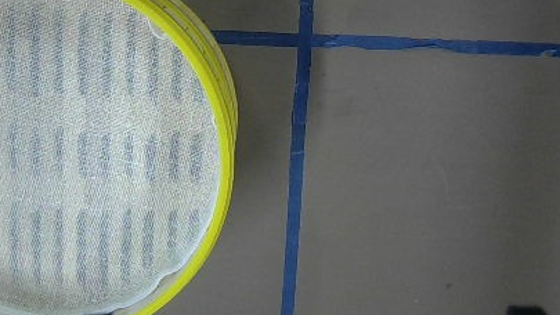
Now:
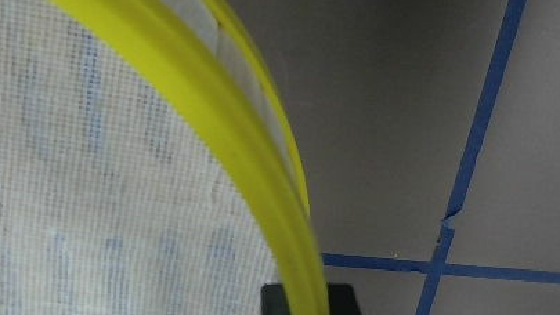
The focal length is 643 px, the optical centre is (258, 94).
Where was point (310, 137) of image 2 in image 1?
[467, 236]
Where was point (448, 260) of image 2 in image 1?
out of view
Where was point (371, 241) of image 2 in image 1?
out of view
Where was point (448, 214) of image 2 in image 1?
out of view
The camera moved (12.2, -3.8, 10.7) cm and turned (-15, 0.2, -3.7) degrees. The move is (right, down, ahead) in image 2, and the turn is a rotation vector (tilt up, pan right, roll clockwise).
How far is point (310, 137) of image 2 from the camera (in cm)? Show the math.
In image 1: (467, 236)
Lens distortion: small
Without the rotation = (467, 236) rotated by (15, -0.2, 3.7) degrees = (455, 78)
Parallax in x = 455 - 310 = 145 px
Pixels from centre = 455 - 258 = 197 px
Depth = (focal length * move right - pixels from centre * move ahead) / parallax = (643 * 12.2 - 197 * 10.7) / 145 = (7844.6 - 2107.9) / 145 = 5736.7 / 145 = 39.6 cm
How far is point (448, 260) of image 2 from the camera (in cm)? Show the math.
In image 1: out of view, so can't triangulate
Depth by eye ~ 43.7 cm
